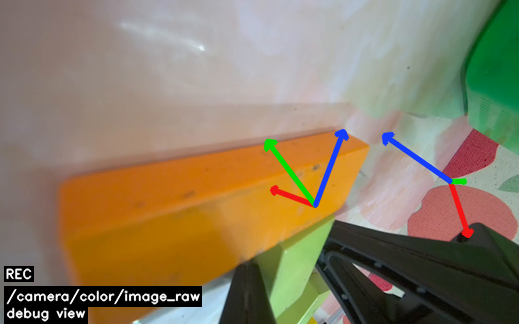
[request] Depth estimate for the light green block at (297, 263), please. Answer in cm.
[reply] ~9.1 cm
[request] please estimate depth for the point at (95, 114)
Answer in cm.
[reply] ~3.4 cm
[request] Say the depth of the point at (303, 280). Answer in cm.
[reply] ~10.8 cm
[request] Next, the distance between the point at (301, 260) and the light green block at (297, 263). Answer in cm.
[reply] ~0.2 cm
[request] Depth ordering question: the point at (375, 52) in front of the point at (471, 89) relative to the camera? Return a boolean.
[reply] True
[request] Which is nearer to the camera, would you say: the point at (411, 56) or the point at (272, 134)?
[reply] The point at (272, 134)
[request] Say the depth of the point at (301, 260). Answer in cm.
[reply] ~9.0 cm
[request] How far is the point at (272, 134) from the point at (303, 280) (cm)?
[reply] ~7.6 cm
